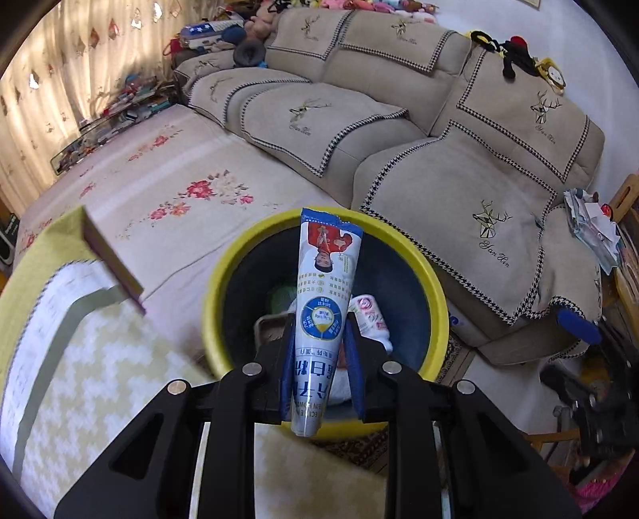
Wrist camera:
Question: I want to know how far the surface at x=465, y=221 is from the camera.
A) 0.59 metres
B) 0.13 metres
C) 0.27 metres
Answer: A)

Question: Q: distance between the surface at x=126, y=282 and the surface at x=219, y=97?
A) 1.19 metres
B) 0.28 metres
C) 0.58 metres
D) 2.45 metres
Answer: A)

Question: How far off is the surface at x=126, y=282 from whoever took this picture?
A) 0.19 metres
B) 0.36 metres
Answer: B)

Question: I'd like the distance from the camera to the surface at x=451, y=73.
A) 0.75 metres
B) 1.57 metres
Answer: A)

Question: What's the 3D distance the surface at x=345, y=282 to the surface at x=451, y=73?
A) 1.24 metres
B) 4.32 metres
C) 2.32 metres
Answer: A)

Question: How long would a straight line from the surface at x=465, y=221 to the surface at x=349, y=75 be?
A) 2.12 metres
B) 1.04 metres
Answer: B)

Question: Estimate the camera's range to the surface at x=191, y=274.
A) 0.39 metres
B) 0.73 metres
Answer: B)

